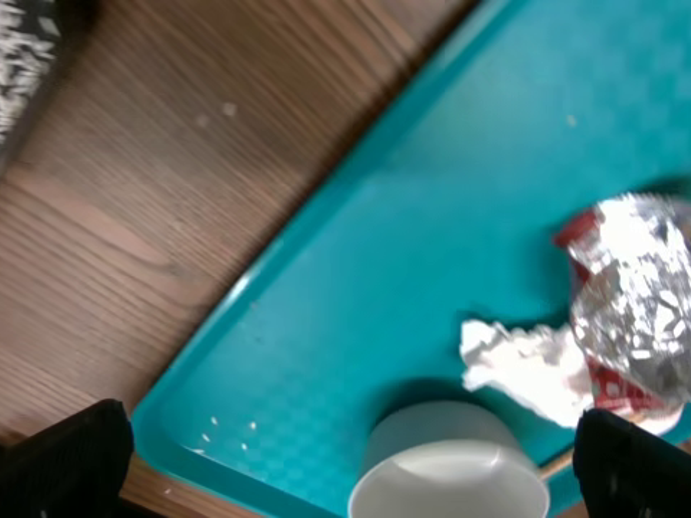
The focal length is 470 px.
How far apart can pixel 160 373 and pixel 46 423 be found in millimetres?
95

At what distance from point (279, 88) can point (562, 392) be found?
220 mm

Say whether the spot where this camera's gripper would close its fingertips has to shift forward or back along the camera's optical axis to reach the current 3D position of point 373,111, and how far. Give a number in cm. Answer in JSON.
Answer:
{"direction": "forward", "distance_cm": 11.6}

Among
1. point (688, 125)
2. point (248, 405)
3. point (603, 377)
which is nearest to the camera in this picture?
point (688, 125)

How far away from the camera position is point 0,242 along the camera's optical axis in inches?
9.51

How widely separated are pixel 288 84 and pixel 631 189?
0.572 ft

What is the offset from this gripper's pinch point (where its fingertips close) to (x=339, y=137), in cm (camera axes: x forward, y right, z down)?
(12.2, -0.4, -9.0)

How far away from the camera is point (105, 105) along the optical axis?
0.208 metres

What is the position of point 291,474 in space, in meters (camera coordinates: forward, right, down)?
(0.340, -0.039, 0.157)

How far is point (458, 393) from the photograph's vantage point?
30.0 cm

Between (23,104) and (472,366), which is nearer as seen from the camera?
(23,104)

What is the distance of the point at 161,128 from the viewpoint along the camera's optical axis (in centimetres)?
21.4

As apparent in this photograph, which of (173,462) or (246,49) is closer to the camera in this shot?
(246,49)

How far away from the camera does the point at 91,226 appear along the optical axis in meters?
0.238

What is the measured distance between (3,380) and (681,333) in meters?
0.382

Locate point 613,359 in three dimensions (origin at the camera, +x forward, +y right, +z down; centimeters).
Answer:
(23.7, 13.9, 5.2)

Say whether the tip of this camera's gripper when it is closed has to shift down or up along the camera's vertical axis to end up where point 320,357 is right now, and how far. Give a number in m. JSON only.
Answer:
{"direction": "down", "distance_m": 0.025}

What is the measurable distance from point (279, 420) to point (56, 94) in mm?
223

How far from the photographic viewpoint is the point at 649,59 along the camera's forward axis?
0.651 ft

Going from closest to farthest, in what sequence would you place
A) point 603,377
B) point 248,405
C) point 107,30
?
point 107,30 → point 603,377 → point 248,405

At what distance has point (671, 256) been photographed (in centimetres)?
21.5

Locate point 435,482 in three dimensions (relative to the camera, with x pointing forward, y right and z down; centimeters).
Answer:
(31.3, 6.1, 15.1)

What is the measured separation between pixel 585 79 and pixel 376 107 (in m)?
0.093

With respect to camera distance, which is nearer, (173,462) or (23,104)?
(23,104)

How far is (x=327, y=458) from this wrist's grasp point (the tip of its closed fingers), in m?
0.260

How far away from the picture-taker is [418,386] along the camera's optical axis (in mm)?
295

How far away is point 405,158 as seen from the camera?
0.220 metres
